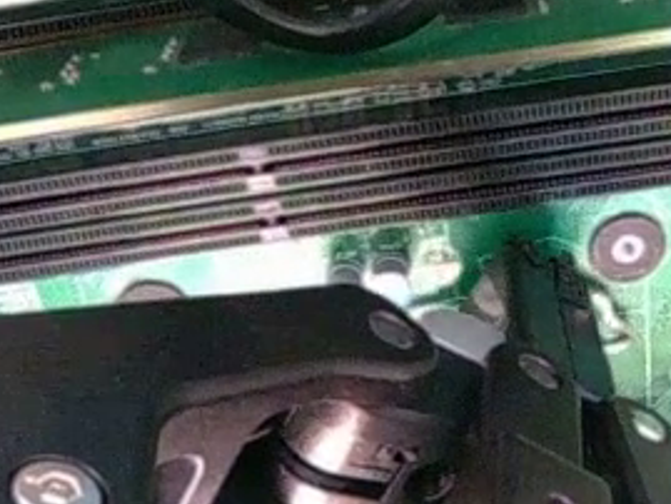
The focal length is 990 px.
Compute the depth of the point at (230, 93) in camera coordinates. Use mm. 103
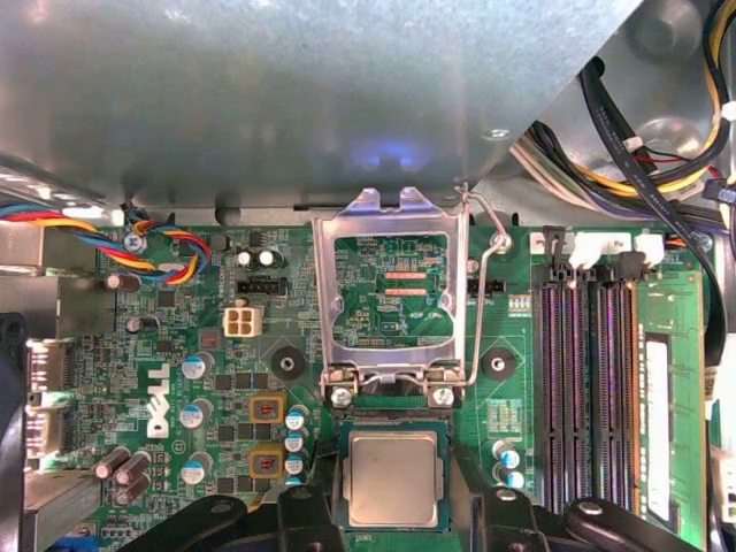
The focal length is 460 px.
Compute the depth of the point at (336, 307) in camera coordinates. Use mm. 148
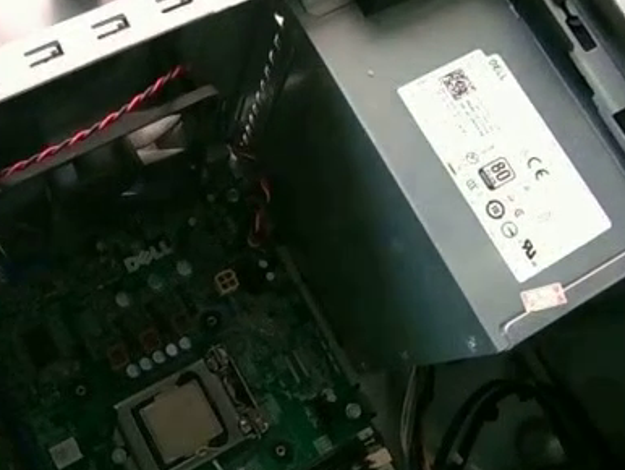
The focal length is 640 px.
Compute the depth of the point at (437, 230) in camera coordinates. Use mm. 219
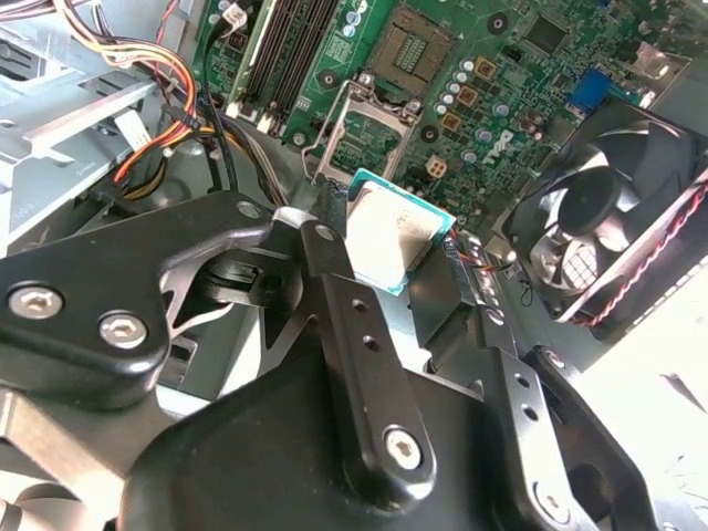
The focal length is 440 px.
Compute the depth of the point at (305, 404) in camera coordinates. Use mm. 69
